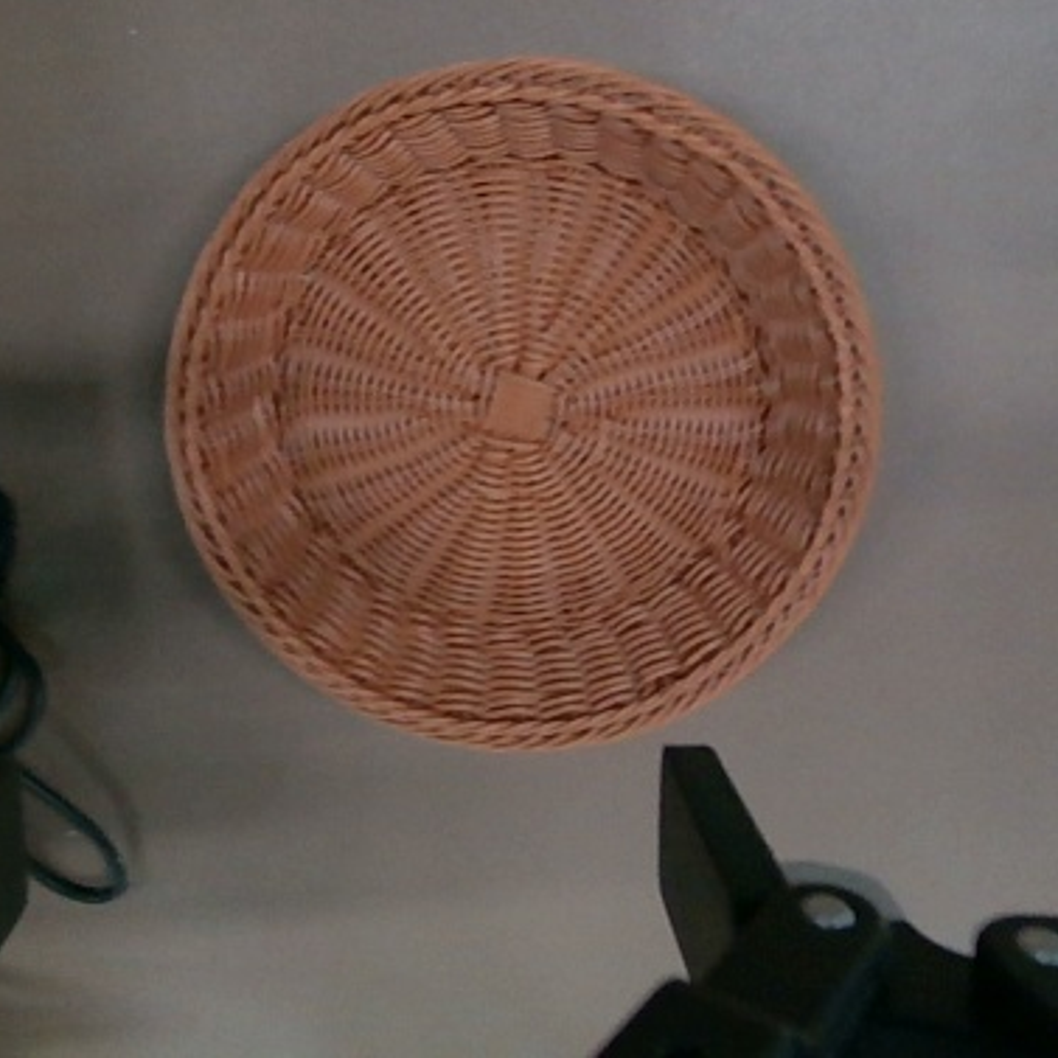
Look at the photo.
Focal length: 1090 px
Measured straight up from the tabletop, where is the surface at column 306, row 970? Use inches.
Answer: 0.0 inches
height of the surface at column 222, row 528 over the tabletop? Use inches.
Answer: 2.2 inches
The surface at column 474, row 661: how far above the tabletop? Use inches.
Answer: 1.1 inches
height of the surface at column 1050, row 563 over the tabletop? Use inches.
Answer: 0.0 inches
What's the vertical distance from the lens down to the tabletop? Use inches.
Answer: 19.4 inches
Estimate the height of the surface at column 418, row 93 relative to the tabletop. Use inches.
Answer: 2.3 inches
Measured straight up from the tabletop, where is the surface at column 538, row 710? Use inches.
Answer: 1.9 inches
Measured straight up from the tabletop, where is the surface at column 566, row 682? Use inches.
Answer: 1.5 inches
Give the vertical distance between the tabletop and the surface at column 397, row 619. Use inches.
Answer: 0.9 inches
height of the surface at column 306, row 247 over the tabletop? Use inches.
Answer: 1.0 inches
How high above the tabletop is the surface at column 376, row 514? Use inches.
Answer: 0.6 inches
